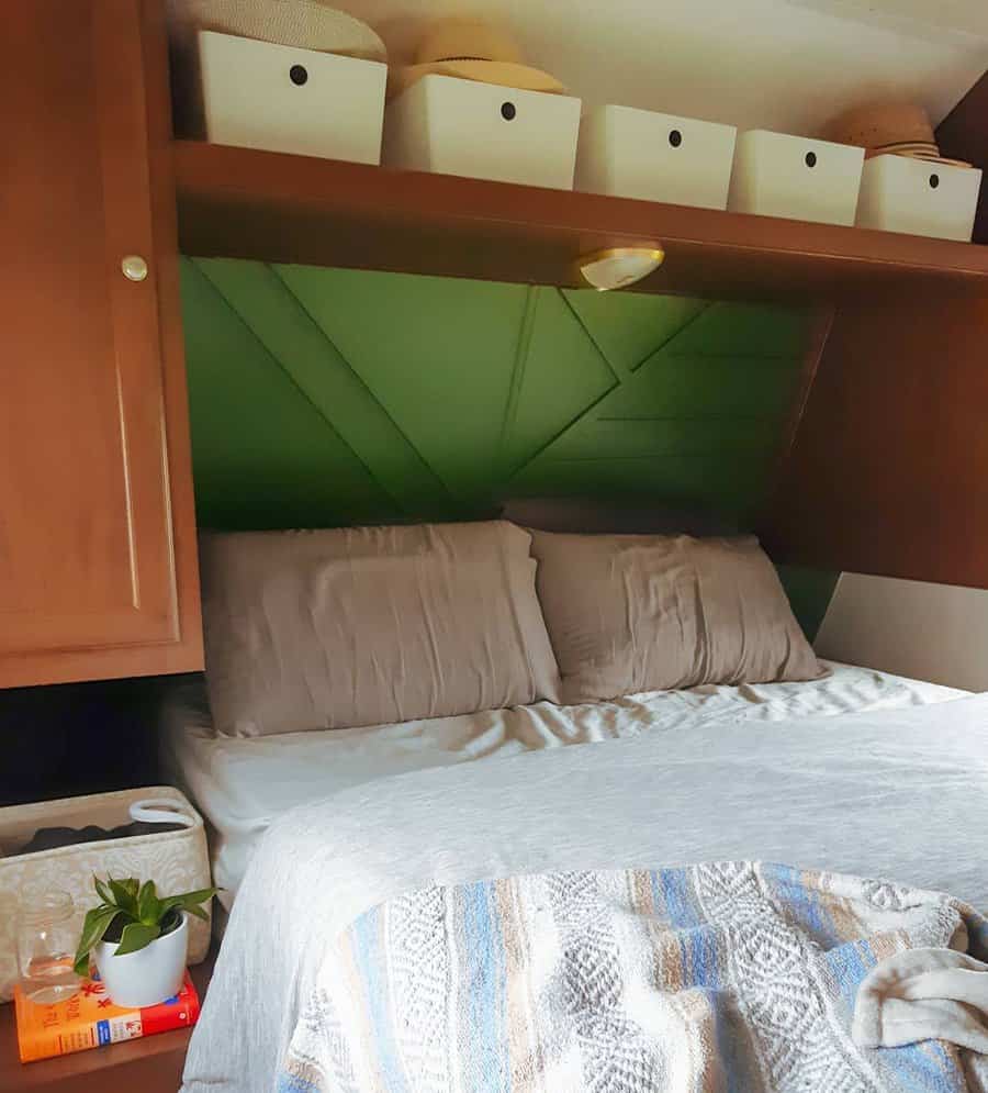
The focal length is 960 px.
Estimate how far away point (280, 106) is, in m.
1.63
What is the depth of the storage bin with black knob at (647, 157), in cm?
196.0
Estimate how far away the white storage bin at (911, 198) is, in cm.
221.5
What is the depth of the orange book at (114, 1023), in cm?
144.6
